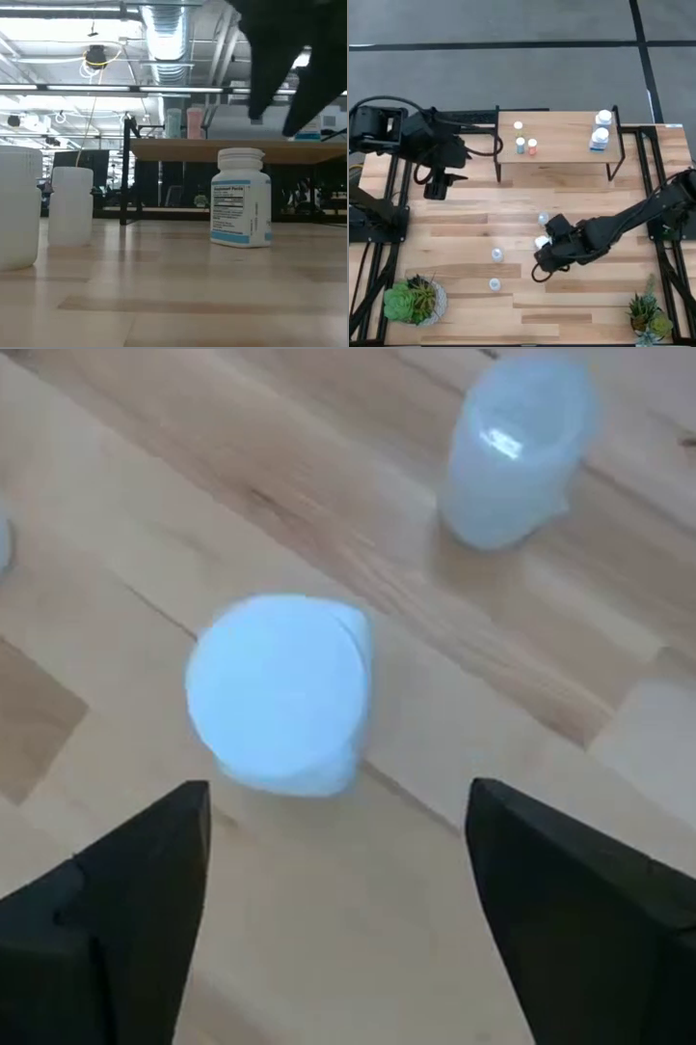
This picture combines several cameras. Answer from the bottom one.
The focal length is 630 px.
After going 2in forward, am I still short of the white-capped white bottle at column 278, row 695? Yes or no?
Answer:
No
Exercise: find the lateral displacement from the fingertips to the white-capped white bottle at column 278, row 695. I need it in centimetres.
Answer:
1.2cm to the left
